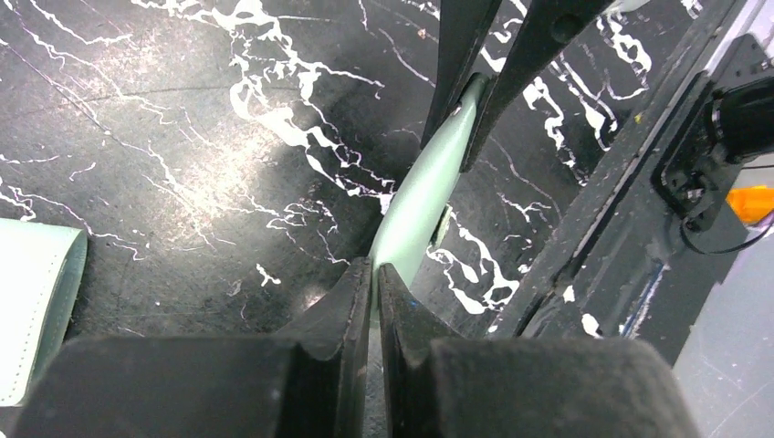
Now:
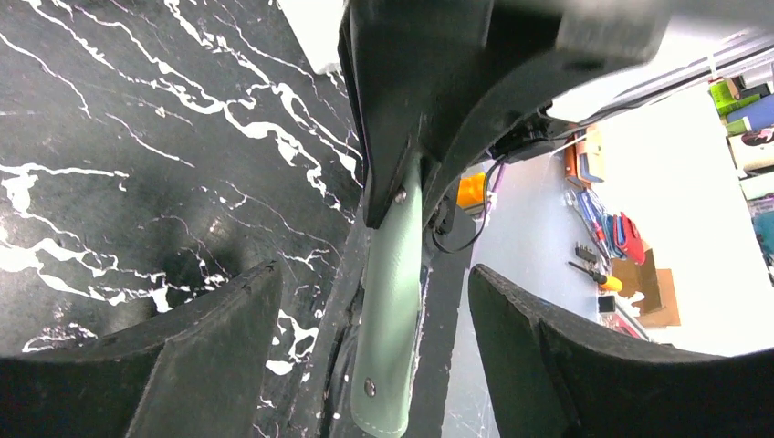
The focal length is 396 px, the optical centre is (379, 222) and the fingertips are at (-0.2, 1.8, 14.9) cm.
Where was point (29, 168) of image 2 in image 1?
[317, 66]
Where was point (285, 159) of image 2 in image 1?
[526, 100]
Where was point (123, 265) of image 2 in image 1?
[364, 164]
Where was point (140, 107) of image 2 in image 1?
[406, 26]
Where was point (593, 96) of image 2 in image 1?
out of view
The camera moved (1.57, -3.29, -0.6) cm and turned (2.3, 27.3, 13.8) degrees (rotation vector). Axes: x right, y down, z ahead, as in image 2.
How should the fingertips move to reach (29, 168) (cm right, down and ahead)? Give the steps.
In image 1: (317, 66)
Lens distortion: small
Without the rotation = (317, 66) rotated by (-2.3, -27.3, -13.8) degrees = (47, 98)
Shift in y = 98 - 168 = -70 px
Pixels from centre = 98 - 222 = -124 px
Depth = (focal length * move down - pixels from centre * move ahead) / shift = (396 * (-3.29) - (-124) * (-0.6)) / (-70) = (-1302.84 - 74.4) / (-70) = -1377.24 / (-70) = 19.7 cm
Right of the camera ~ -17.7 cm
Down from the camera ~ -2.7 cm
Offset = (right, down, depth) - fingertips = (-17.7, -2.7, 19.7) - (-0.2, 1.8, 14.9) = (-17.5, -4.5, 4.8) cm
Would the fingertips close on that exact spot? no
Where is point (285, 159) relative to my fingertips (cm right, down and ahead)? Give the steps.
In image 1: (526, 100)
Lens distortion: small
Without the rotation = (526, 100) rotated by (-2.3, -27.3, -13.8) degrees = (303, 114)
Shift in y = 114 - 159 = -45 px
Pixels from centre = 114 - 222 = -108 px
Depth = (focal length * move down - pixels from centre * move ahead) / shift = (396 * (-3.29) - (-108) * (-0.6)) / (-45) = (-1302.84 - 64.8) / (-45) = -1367.64 / (-45) = 30.4 cm
Right of the camera = (x - centre x) * depth / focal length = (285 - 379) * 30.4 / 396 = -7.2 cm
Down from the camera = (y - centre y) * depth / focal length = (159 - 222) * 30.4 / 396 = -4.8 cm
Offset = (right, down, depth) - fingertips = (-7.2, -4.8, 30.4) - (-0.2, 1.8, 14.9) = (-7.0, -6.6, 15.5) cm
Would the fingertips close on that exact spot? no
